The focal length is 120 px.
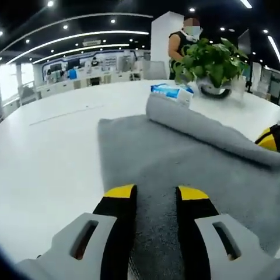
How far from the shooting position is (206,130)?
17.5 centimetres

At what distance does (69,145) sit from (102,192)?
132mm

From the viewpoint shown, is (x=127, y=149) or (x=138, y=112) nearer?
(x=127, y=149)

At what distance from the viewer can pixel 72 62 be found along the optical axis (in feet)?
12.952

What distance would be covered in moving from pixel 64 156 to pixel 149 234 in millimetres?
178

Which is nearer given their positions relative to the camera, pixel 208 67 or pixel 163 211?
pixel 163 211

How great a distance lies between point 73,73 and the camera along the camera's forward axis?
241.3cm

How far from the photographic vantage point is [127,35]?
383.7 cm

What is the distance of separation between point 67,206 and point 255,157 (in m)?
0.263

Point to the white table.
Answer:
(38, 157)

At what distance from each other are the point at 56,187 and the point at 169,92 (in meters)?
0.467

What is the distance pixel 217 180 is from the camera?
0.121 meters

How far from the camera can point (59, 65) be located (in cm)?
373.8

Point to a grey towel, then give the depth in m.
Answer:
[195, 168], 0.143 m

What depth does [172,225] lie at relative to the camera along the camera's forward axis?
0.088 metres

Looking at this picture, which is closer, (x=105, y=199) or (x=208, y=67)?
(x=105, y=199)

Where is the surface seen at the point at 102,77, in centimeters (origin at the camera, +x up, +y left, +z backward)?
(143.9, 91.4, -253.2)

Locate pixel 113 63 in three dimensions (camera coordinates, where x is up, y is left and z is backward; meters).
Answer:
(3.259, 1.232, -4.507)

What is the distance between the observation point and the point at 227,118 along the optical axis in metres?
0.291
